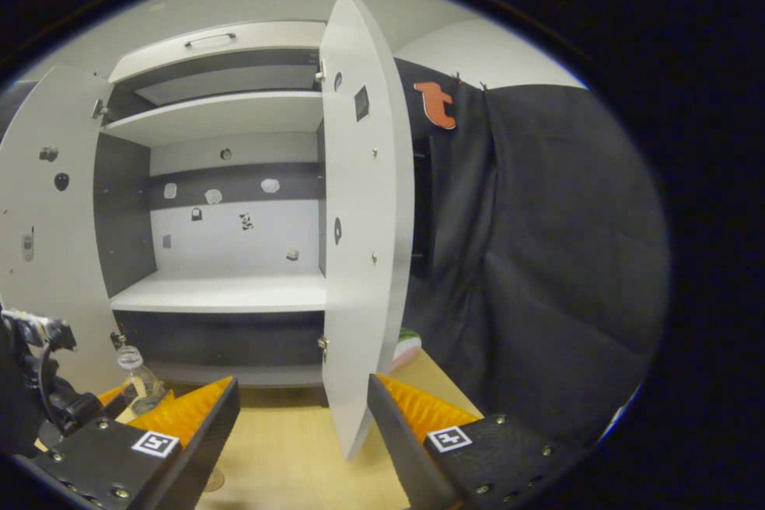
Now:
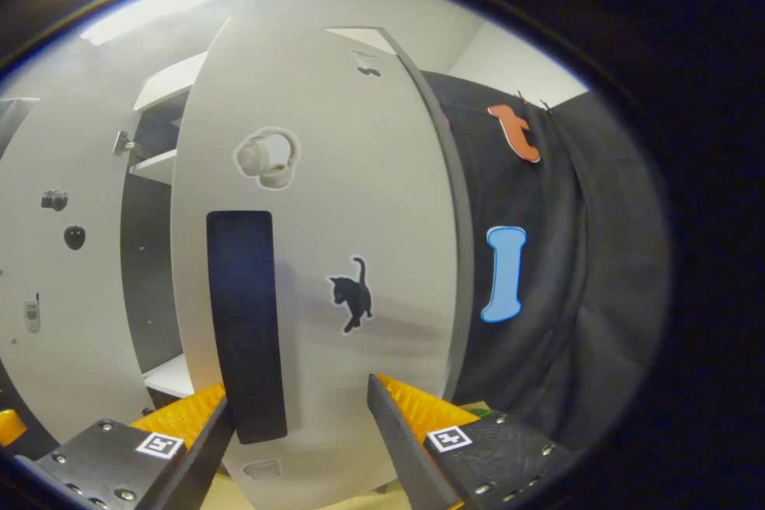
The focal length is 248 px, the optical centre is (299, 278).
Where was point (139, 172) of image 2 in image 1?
[108, 132]
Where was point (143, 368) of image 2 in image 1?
[110, 294]
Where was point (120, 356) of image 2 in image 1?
[92, 283]
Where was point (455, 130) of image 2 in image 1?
hidden
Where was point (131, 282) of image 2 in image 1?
[100, 219]
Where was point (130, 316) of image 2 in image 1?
[98, 247]
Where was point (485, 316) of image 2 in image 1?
hidden
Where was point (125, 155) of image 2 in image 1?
[99, 118]
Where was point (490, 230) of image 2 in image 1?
hidden
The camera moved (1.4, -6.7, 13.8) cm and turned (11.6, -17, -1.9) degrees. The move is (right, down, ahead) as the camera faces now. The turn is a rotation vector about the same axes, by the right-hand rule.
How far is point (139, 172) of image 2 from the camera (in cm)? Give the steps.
Same point in image 1: (108, 132)
Lens distortion: too large to triangulate
Depth by eye ≈ 34.5 cm
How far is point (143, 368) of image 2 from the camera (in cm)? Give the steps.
Same point in image 1: (110, 294)
Lens distortion: too large to triangulate
Depth by eye ≈ 36.0 cm
